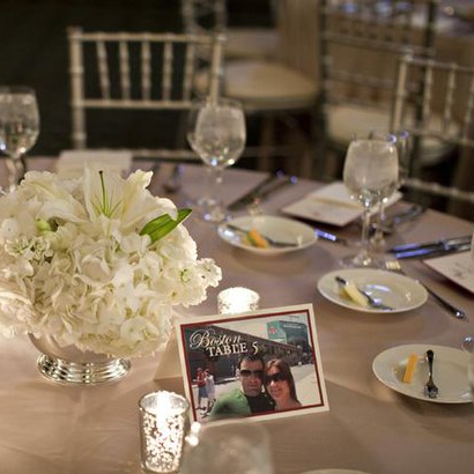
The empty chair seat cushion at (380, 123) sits 3.78 meters from the camera.
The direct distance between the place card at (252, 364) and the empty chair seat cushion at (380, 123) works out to 2.16 meters.
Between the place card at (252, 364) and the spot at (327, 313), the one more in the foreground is the place card at (252, 364).
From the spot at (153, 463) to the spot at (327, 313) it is 0.48 meters.
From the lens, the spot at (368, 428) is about 1.74 meters away.
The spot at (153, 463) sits 1.65 meters from the camera.
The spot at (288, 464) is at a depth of 1.68 meters.
